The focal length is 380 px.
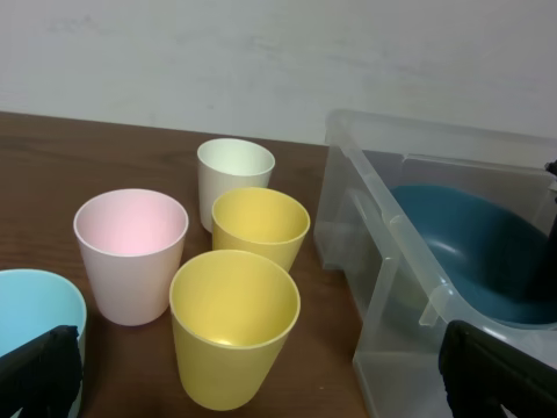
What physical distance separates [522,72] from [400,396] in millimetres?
603

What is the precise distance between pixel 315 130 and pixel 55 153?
38.2 cm

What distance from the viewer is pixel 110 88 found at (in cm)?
53.3

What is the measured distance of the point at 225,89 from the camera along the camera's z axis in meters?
0.560

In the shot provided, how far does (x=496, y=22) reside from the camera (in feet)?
1.864

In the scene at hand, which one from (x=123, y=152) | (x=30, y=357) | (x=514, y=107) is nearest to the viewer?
(x=30, y=357)

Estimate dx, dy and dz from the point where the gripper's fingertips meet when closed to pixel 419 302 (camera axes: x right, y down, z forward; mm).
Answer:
(79, 14, 101)

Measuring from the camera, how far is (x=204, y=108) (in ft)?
1.871

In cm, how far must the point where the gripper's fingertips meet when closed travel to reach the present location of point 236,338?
18.9

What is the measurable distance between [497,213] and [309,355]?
23.1 centimetres

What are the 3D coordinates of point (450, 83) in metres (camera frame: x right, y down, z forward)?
(0.269, -0.198, 0.608)

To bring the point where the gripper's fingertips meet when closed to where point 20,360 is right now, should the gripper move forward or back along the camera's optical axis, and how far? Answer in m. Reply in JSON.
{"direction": "back", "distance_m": 0.025}

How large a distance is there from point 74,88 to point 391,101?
48.2 centimetres

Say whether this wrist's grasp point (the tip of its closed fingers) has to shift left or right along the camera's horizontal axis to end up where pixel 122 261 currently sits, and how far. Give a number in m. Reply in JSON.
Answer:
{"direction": "left", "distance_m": 0.089}

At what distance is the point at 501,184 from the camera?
1.444 feet

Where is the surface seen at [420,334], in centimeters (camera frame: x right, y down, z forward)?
(7.2, 6.4, 19.5)

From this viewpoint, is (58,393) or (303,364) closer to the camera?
(58,393)

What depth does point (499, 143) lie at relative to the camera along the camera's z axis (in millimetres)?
412

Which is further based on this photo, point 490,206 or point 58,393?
point 490,206

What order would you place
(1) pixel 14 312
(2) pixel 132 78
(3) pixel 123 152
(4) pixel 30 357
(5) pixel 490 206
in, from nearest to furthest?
(4) pixel 30 357, (1) pixel 14 312, (5) pixel 490 206, (3) pixel 123 152, (2) pixel 132 78

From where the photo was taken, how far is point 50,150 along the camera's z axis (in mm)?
461

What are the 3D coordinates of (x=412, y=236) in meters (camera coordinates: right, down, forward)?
(0.072, 0.015, 0.208)

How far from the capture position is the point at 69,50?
0.498m

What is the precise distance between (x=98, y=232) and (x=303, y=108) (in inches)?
16.11

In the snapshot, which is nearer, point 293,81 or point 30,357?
point 30,357

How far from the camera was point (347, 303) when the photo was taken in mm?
345

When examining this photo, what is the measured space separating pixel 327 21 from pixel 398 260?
1.414 ft
